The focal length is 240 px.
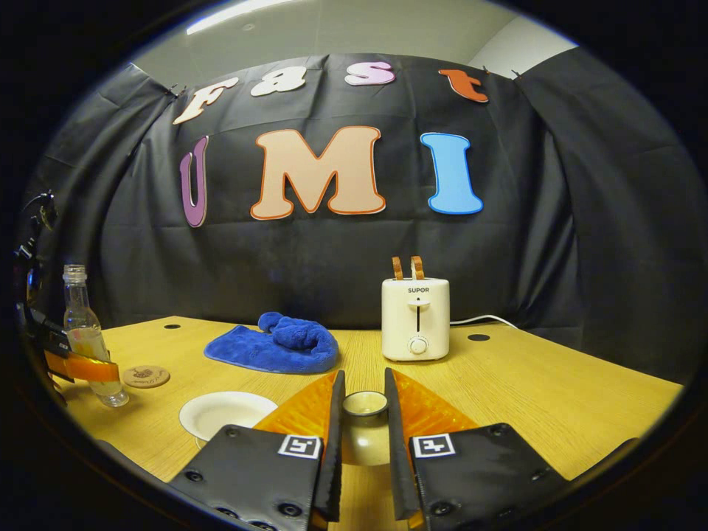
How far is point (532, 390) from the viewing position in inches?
9.01

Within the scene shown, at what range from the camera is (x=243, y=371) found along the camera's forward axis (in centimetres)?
37.5

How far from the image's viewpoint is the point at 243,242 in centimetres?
69.1

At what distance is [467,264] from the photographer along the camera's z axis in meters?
0.641

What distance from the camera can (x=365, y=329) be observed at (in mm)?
725

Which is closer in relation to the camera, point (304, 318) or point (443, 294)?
point (443, 294)

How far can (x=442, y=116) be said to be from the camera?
2.132 ft

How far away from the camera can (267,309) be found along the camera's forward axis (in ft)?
2.390

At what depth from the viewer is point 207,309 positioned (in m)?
0.718

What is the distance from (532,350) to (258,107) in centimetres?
122.2

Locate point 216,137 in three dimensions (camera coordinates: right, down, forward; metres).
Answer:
(-0.526, -0.546, 0.658)

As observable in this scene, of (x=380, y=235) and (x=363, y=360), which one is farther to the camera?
(x=380, y=235)

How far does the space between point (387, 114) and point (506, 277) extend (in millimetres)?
730

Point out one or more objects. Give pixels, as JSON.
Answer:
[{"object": "desk", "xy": [560, 399]}]

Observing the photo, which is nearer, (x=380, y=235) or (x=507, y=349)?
(x=507, y=349)

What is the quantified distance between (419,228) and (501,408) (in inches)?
22.63

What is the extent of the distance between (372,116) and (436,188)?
374mm

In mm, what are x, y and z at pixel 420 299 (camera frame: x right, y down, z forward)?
(125, 73, 428)
